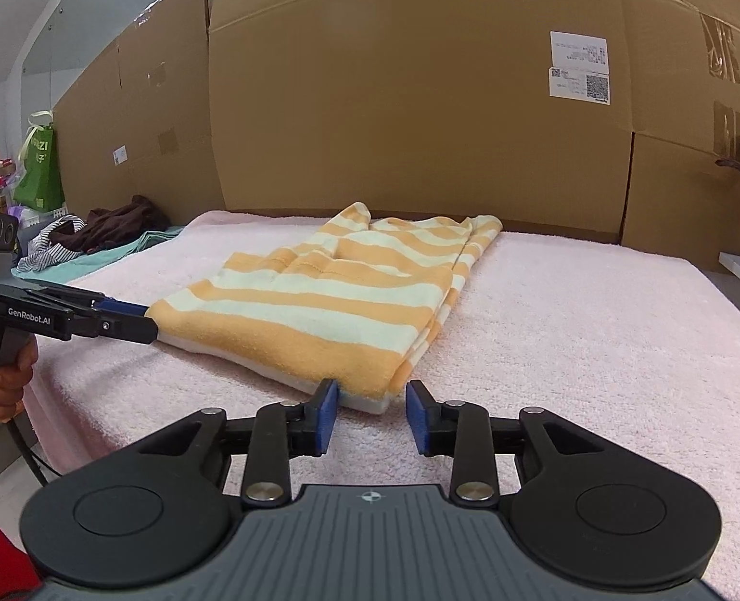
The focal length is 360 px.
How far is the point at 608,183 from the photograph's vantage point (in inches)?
14.38

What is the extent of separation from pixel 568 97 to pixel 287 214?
1.541 feet

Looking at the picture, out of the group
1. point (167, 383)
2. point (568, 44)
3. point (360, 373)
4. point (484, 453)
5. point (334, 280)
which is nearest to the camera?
point (484, 453)

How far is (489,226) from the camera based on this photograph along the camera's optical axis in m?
0.411

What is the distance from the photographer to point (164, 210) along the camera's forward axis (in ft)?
2.408

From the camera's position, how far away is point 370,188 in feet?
1.666

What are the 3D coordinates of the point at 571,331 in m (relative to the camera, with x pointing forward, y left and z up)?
(0.213, -0.135, -0.021)

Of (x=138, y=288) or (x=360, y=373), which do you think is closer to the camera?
(x=360, y=373)

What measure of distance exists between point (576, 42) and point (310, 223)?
18.04 inches

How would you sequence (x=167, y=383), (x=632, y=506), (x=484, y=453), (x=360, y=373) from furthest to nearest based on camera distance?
(x=167, y=383) > (x=360, y=373) > (x=484, y=453) > (x=632, y=506)

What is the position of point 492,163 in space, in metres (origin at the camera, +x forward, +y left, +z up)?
(0.421, -0.158, 0.176)

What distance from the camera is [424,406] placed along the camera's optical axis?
0.333 ft

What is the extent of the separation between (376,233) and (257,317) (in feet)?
0.553

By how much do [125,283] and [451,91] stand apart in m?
0.478

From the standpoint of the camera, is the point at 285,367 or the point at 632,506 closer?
the point at 632,506

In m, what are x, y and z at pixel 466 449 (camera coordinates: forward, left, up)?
(0.071, -0.021, -0.032)

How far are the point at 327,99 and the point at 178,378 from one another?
43.5cm

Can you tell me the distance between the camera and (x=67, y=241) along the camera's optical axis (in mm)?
606

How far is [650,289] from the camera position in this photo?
257 millimetres

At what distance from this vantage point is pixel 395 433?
152 mm

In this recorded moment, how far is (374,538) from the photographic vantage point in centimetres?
4.5

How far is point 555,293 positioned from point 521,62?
296mm

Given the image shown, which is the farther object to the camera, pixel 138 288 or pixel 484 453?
pixel 138 288
